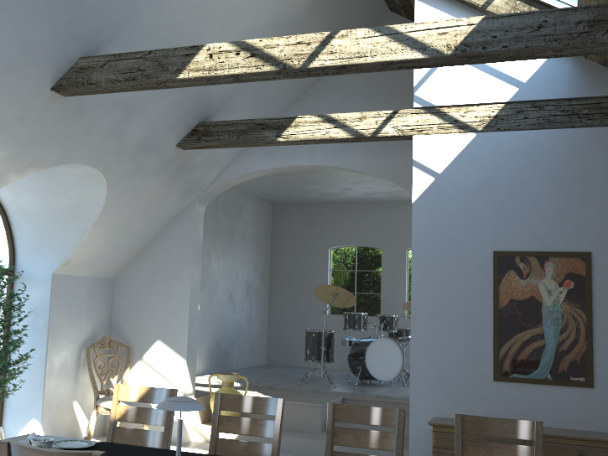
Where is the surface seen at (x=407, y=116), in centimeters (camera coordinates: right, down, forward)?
(91, -99, 658)

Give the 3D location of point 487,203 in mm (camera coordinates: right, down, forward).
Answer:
(1522, -207, 6272)

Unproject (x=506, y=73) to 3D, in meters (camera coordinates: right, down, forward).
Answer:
(1.71, -1.31, 6.34)

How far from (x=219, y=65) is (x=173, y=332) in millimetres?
4256

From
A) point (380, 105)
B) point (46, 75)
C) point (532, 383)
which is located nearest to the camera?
point (46, 75)

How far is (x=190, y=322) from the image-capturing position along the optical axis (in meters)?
8.47

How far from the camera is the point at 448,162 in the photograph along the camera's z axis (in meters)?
6.41

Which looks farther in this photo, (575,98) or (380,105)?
(380,105)

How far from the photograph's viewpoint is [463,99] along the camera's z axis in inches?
253

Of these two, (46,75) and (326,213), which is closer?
(46,75)

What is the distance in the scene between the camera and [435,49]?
4.53 m

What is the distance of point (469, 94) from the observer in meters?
6.42

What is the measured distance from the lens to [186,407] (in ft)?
11.7

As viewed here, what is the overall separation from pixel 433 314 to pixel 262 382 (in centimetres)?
453

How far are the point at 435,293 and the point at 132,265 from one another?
12.9 feet

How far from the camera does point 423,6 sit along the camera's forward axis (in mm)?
6633

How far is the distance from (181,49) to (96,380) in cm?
473

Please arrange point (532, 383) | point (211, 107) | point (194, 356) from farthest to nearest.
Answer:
point (194, 356)
point (211, 107)
point (532, 383)

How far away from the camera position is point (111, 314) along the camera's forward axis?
8718 millimetres

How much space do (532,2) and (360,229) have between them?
7317 mm

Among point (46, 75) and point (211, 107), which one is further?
point (211, 107)

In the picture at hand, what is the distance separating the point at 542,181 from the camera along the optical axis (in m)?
6.16

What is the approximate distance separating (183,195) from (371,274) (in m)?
5.66
